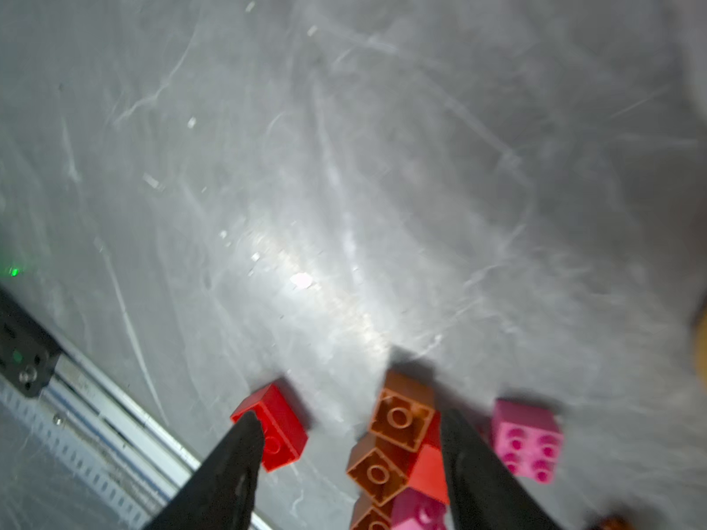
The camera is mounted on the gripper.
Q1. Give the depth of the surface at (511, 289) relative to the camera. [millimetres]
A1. ~175mm

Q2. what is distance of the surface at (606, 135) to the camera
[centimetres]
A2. ~15.0cm

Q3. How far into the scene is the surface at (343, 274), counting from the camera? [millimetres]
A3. ~192mm

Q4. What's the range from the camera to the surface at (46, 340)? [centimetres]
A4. ~25.6cm

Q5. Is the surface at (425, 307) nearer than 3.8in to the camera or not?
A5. nope

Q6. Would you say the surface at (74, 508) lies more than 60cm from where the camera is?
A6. nope

